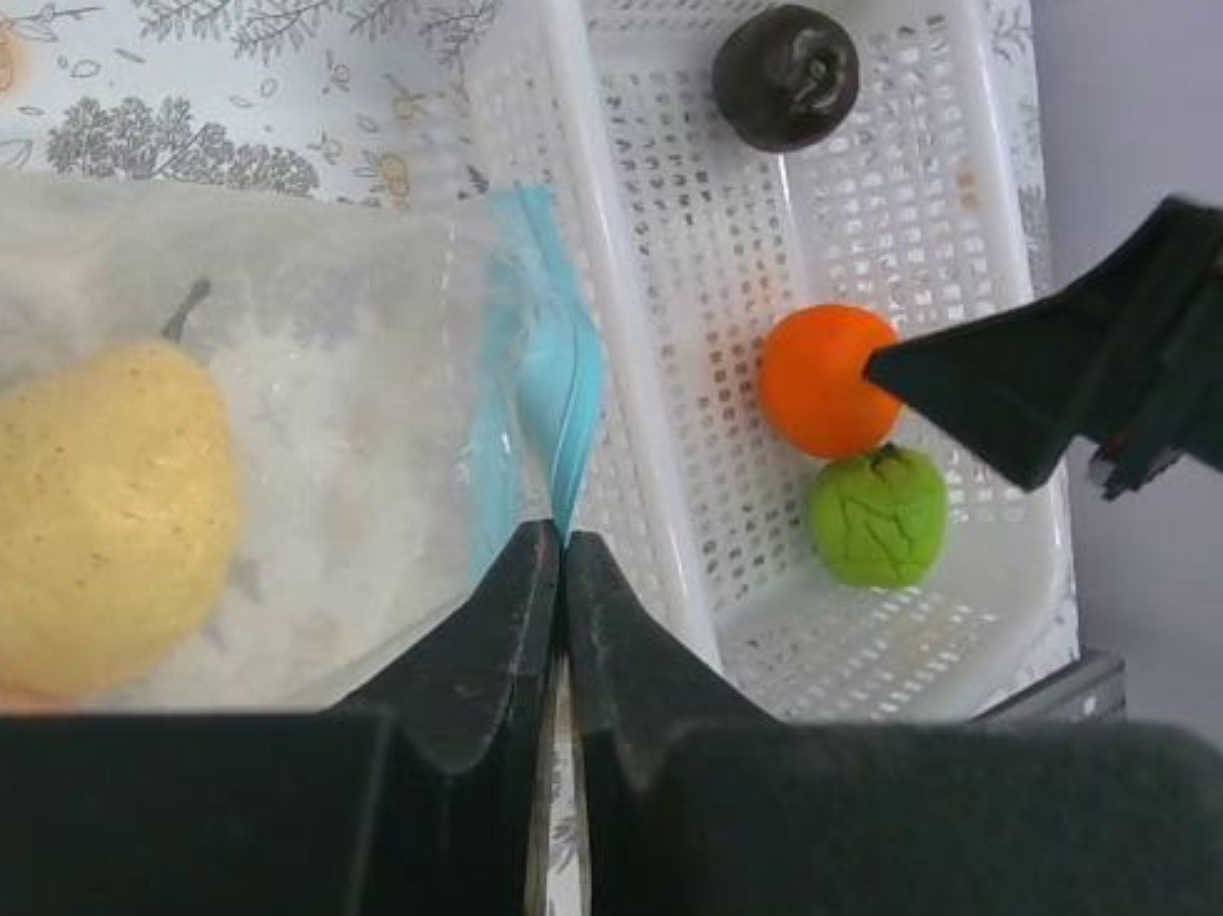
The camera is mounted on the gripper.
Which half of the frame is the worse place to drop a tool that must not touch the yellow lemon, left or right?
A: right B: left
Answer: B
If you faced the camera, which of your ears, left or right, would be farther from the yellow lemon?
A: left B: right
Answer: A
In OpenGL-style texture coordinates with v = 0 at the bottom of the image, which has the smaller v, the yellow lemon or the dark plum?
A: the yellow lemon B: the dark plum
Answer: A
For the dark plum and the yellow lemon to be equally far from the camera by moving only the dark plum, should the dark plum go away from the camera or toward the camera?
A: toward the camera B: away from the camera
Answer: A
